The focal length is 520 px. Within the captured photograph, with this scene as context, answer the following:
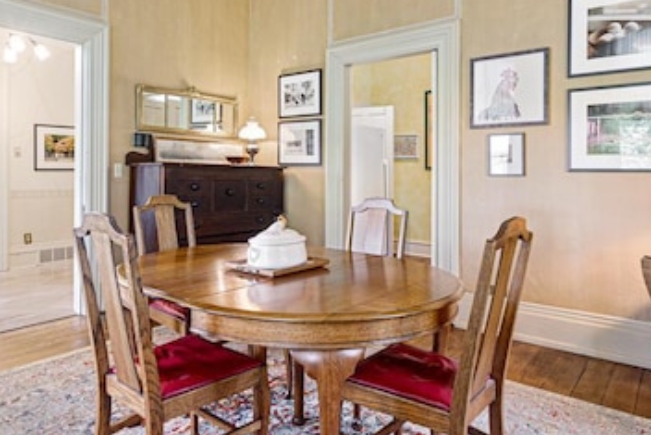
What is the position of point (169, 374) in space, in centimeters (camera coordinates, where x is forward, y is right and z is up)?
(175, -53, -52)

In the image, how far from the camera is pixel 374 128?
22.2 ft

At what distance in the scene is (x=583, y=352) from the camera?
3446 mm

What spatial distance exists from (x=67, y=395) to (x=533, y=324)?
2.87m

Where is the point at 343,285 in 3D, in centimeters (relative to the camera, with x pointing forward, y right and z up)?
(190, 6, -24)

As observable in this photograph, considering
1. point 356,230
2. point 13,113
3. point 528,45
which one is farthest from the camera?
point 13,113

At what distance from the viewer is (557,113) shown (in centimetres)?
344

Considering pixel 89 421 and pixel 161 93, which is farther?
pixel 161 93

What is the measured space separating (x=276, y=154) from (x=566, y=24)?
8.72ft

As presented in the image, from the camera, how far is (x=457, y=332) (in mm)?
3867

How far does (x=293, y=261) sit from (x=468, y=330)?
2.57 ft

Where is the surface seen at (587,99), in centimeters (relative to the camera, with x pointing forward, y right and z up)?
(331, 161, 75)

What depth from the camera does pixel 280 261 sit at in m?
2.06

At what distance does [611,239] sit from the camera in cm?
332

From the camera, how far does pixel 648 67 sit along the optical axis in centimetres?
310

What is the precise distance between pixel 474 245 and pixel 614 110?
1.26 m

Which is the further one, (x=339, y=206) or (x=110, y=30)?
(x=339, y=206)

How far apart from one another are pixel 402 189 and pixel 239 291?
529 centimetres

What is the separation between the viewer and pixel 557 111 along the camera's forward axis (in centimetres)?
344

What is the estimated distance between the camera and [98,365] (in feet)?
5.89

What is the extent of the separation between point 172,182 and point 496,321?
2.78 meters

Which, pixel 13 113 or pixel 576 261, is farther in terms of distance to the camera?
pixel 13 113

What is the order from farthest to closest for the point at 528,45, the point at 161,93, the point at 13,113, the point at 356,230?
the point at 13,113 > the point at 161,93 > the point at 528,45 > the point at 356,230
